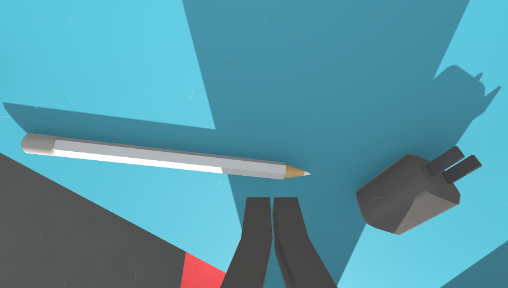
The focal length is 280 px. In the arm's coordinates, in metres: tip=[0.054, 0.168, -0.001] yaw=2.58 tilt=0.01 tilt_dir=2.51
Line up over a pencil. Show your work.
Pencil: at (156, 157)
Where the gripper would land: (267, 154)
Error right in the picture: about -0.052 m
Error up in the picture: about 0.006 m
Picture right, in the arm's axes = (cos(yaw), sin(yaw)) = (cos(2.58), sin(2.58)) = (-0.846, 0.533)
Picture up, in the arm's axes = (-sin(yaw), cos(yaw)) = (-0.533, -0.846)
Move = error right * picture right + error up * picture up = -0.052 * (-0.846, 0.533) + 0.006 * (-0.533, -0.846) = (0.041, -0.033) m
Goal = tip + move = (0.054, 0.168) + (0.041, -0.033) = (0.095, 0.135) m
Length of the move = sqrt(0.041^2 + (-0.033)^2) = 0.053 m
Lined up already (within 0.02 m)? 0.053 >= 0.02, so no
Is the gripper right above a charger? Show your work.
Charger: at (413, 191)
Where the gripper would land: (267, 154)
Error right in the picture: about 0.065 m
Error up in the picture: about -0.003 m
Picture right, in the arm's axes = (cos(yaw), sin(yaw)) = (cos(2.58), sin(2.58)) = (-0.846, 0.533)
Picture up, in the arm's axes = (-sin(yaw), cos(yaw)) = (-0.533, -0.846)
Move = error right * picture right + error up * picture up = 0.065 * (-0.846, 0.533) + (-0.003) * (-0.533, -0.846) = (-0.053, 0.037) m
Goal = tip + move = (0.054, 0.168) + (-0.053, 0.037) = (0.001, 0.205) m
Length of the move = sqrt((-0.053)^2 + 0.037^2) = 0.065 m
Lined up (within 0.02 m)? 0.065 >= 0.02, so no
